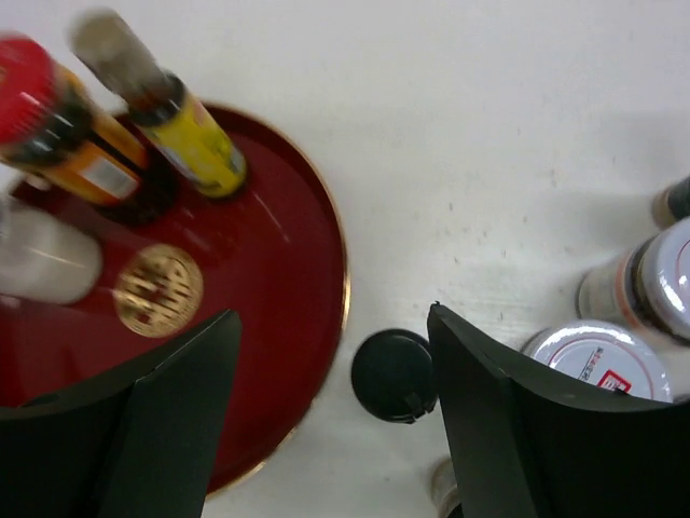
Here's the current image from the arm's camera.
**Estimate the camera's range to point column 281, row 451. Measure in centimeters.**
Somewhere near 28.4cm.

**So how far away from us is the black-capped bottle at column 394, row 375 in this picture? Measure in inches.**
That's 7.3in.

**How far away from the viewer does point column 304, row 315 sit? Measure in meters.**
Its depth is about 0.302m.

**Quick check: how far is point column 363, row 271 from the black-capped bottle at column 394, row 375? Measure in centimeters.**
Estimated: 13.0cm.

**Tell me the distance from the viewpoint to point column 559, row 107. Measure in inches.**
About 12.7in.

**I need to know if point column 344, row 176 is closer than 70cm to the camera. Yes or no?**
yes

